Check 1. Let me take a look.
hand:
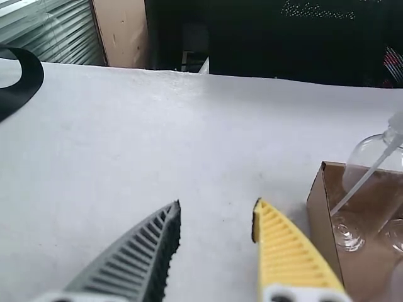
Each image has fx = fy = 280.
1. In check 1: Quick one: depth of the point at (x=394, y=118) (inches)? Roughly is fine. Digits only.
7
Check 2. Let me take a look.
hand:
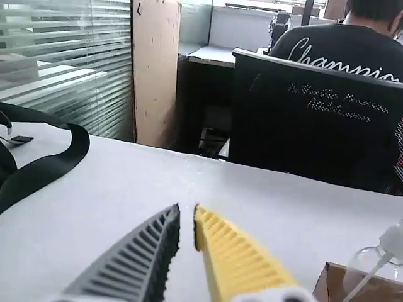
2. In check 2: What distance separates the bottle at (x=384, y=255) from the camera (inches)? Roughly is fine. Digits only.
8
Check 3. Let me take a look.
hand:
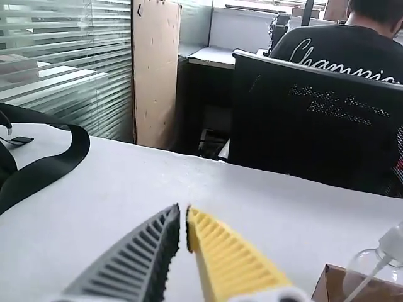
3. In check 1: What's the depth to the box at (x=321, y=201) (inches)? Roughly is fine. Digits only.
9
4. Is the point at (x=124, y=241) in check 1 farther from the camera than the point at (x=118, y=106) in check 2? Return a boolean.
false
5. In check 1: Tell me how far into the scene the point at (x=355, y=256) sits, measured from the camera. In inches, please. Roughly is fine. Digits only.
9
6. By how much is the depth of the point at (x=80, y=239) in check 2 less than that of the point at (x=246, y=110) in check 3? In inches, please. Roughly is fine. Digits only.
10
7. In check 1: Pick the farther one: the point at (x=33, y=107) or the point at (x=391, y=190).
point at (x=33, y=107)
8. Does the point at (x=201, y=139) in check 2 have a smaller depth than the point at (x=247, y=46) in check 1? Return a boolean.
false
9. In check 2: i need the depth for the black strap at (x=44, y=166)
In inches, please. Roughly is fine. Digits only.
17
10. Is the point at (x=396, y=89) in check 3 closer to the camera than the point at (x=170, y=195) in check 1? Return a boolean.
false
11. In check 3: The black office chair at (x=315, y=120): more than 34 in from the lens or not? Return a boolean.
false
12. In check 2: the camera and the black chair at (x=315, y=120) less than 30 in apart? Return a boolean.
true
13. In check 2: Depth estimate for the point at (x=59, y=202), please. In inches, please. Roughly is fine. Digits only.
15
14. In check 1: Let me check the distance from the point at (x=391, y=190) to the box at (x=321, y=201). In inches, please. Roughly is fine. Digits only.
2
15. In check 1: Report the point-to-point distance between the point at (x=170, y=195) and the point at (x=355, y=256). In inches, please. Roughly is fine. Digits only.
7
